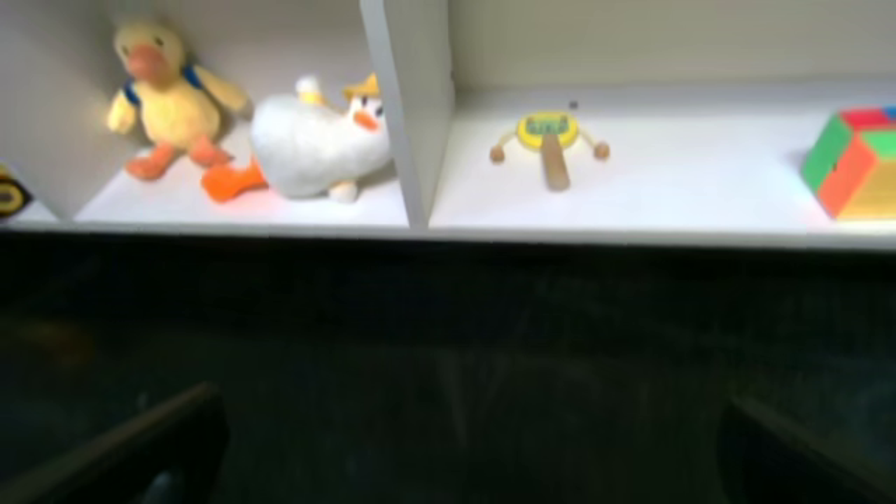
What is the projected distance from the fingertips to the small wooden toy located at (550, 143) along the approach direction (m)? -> around 0.29 m
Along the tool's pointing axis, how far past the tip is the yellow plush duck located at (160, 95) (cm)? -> around 34 cm
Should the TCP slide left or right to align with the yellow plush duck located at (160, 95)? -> left
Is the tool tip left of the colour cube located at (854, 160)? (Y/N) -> Y
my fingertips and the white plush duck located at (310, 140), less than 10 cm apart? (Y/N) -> N
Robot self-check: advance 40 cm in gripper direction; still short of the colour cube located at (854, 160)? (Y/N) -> N
